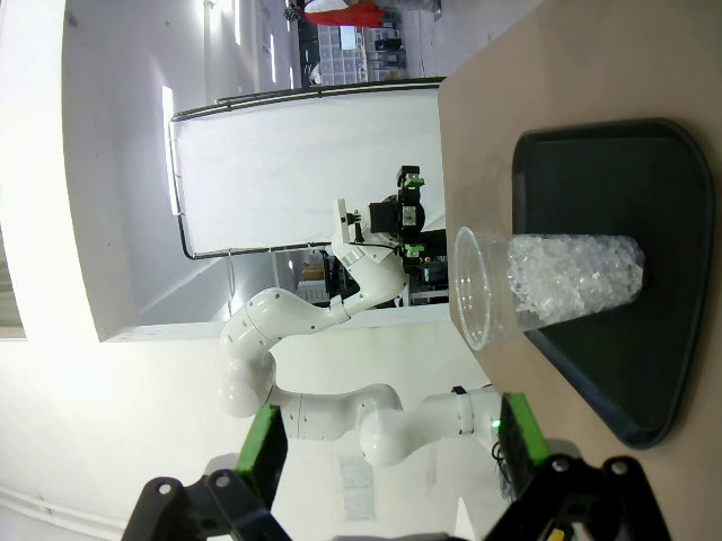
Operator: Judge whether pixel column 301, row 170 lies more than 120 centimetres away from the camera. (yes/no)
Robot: yes
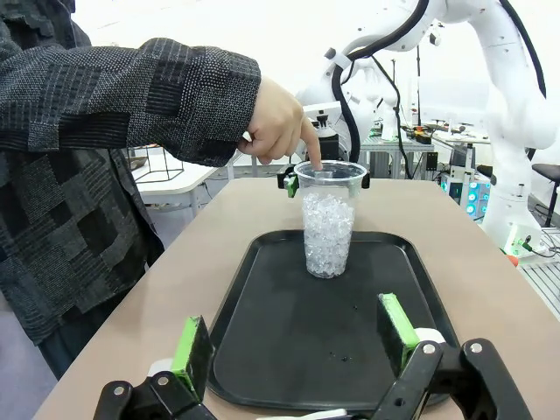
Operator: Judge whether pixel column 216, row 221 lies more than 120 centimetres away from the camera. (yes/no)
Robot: no
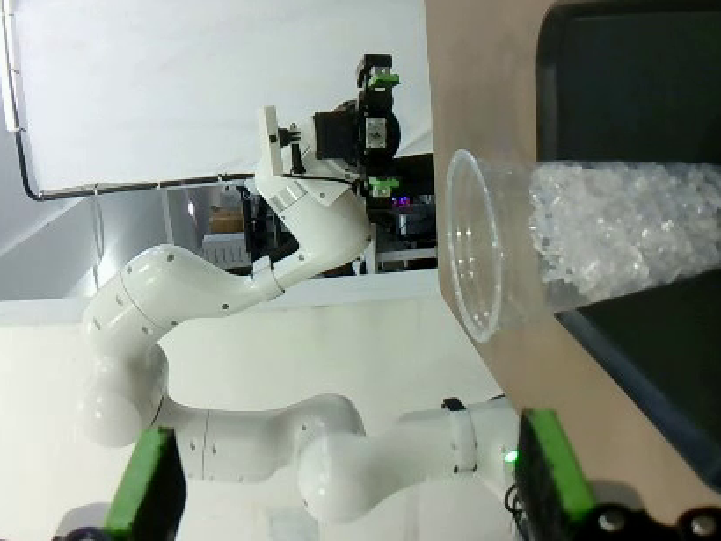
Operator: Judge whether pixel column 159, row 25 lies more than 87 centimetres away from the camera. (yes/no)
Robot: yes
